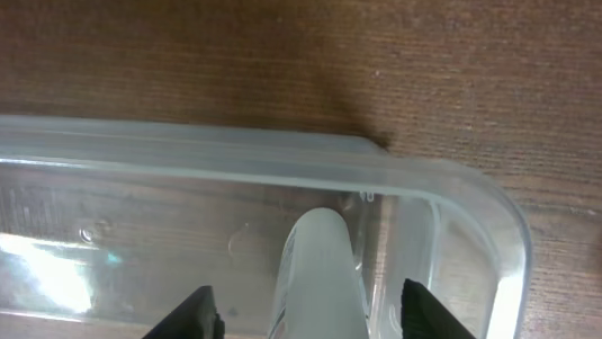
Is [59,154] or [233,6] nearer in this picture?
[233,6]

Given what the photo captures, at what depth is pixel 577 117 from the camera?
6.24 inches

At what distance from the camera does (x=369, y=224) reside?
176 millimetres

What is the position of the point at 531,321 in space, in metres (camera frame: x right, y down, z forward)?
(0.115, 0.076, 0.182)

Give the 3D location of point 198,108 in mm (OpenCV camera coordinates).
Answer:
(-48, -28, 170)

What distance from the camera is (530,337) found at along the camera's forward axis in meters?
0.184

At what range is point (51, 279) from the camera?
19.9cm

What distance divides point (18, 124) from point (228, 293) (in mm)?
137

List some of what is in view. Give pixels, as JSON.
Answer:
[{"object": "white bottle", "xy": [320, 286]}]

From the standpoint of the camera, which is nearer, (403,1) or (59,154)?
(403,1)

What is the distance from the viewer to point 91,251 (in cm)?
19.2

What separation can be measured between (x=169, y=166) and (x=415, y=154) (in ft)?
0.385

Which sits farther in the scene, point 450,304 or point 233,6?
point 450,304

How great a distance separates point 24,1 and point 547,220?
0.861ft

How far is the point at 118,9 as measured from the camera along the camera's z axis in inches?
6.41

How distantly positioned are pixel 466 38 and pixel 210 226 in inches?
5.73

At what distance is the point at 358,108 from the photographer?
0.540 ft

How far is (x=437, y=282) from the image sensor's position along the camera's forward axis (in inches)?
7.12
